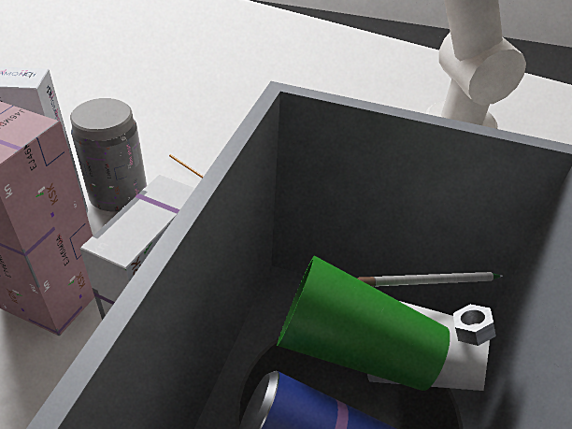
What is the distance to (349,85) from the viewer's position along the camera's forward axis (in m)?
0.908

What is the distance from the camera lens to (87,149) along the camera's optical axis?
1.934ft

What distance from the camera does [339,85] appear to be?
35.70 inches

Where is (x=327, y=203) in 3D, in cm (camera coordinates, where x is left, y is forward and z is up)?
(-3.9, 51.9, 1.0)

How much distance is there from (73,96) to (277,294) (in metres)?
0.493

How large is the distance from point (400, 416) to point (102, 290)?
0.894 feet

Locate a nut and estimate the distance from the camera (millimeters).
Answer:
(474, 318), 395 millimeters

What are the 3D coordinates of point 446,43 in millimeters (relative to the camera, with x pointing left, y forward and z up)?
(-213, 738, 227)

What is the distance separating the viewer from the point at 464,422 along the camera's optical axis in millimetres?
479

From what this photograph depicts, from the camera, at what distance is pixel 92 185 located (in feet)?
2.060

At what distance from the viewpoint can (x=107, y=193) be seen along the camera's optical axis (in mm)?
630

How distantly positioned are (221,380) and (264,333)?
0.067 metres

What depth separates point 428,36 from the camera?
247.7 cm

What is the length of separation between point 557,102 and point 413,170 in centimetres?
56.9

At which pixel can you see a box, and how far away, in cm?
(16, 208), 42.0 cm

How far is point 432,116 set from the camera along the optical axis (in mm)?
441

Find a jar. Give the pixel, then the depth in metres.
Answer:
(108, 152), 0.593 metres
